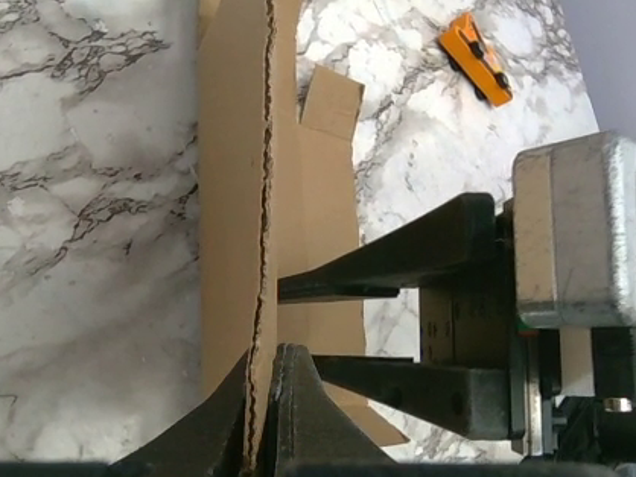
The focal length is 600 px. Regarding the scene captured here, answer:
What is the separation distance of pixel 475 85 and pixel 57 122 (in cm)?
37.8

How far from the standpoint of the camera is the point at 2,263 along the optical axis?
242 millimetres

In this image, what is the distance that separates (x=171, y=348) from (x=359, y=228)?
0.529 ft

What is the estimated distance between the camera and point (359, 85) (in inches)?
15.88

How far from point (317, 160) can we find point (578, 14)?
0.51 meters

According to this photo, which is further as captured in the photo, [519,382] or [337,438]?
[519,382]

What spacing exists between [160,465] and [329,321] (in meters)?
0.27

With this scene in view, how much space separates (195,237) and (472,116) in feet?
1.02

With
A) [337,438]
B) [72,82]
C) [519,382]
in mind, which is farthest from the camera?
[72,82]

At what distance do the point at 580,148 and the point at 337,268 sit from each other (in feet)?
0.38

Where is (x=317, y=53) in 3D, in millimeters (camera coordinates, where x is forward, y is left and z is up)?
(402, 1, 121)

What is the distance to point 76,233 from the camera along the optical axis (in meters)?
0.27

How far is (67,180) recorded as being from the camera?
269 millimetres

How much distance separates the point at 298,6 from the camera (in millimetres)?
389

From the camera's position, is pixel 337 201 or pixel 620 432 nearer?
pixel 337 201

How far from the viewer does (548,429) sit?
18.2 cm

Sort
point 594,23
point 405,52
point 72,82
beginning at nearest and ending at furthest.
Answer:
point 72,82 < point 405,52 < point 594,23

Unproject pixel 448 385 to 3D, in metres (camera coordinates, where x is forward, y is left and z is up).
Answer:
(0.185, -0.041, -0.046)

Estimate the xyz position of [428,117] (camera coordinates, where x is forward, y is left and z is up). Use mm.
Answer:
(479, -86, 94)

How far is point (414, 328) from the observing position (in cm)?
41.8

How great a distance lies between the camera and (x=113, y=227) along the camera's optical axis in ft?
0.92

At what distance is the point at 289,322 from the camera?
0.32 meters

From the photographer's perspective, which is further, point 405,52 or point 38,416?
point 405,52
